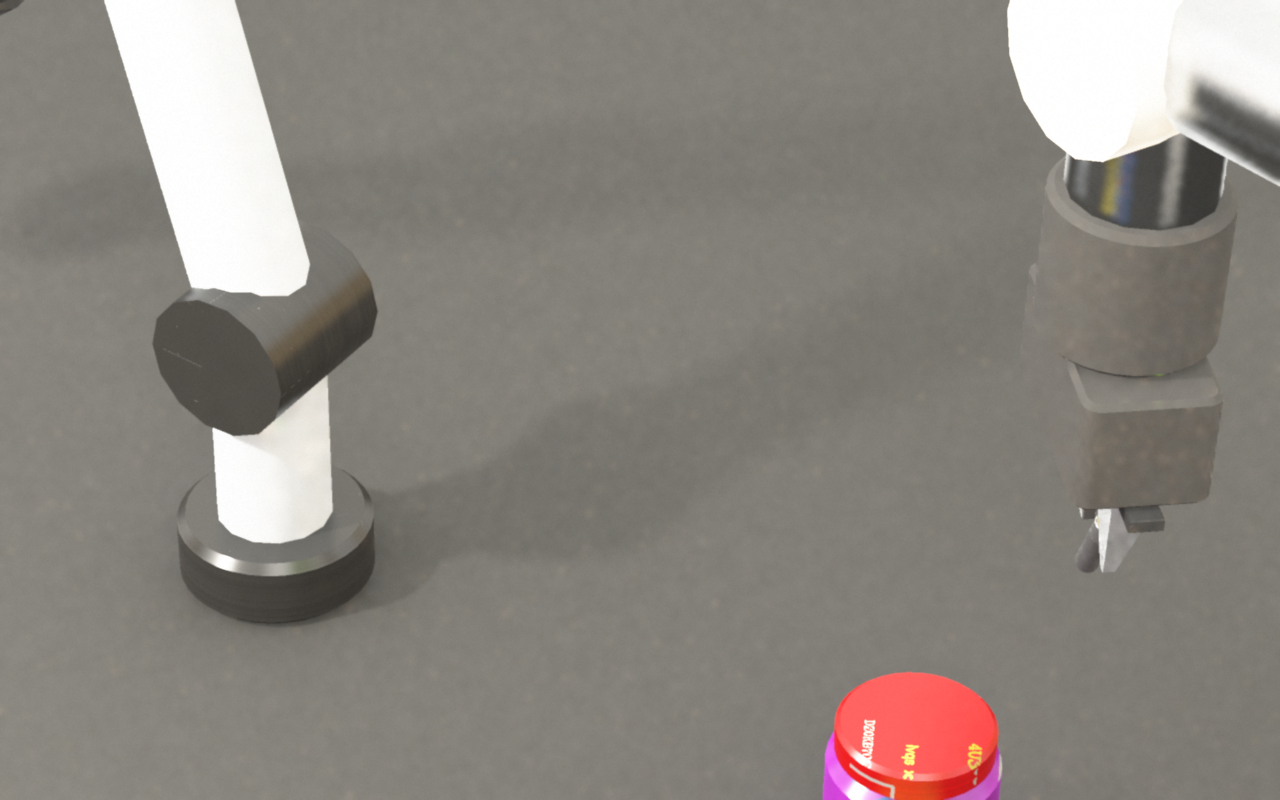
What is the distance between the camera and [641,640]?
5.419 feet

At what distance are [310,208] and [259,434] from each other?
1.132ft

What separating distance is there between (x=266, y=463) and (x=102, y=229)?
339 millimetres

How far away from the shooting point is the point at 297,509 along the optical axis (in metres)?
1.641

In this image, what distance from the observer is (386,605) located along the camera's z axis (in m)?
1.669

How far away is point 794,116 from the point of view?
2.022 m

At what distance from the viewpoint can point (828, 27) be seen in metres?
2.102

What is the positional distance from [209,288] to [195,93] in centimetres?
9.3

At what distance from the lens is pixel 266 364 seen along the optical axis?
5.135 feet

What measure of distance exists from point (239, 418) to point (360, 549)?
101 mm

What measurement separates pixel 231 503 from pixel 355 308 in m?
0.111

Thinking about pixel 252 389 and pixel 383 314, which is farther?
pixel 383 314

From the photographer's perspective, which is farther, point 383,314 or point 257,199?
point 383,314

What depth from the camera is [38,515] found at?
1.718 metres

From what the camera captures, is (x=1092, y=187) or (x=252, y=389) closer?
(x=1092, y=187)

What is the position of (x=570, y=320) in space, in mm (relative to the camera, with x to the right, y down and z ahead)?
(-36, -41, 1857)

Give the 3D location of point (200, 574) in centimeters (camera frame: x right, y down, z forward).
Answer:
(-20.0, 7.9, 165.2)

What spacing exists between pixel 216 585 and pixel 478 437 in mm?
182

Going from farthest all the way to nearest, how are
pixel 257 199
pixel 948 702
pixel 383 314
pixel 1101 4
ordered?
pixel 383 314, pixel 257 199, pixel 948 702, pixel 1101 4

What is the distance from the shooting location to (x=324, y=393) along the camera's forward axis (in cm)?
162.4

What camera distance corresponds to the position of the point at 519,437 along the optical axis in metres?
1.775

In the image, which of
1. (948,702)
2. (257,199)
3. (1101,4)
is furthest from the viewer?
(257,199)

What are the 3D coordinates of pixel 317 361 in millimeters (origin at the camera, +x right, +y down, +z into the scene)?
(-141, -17, 1589)
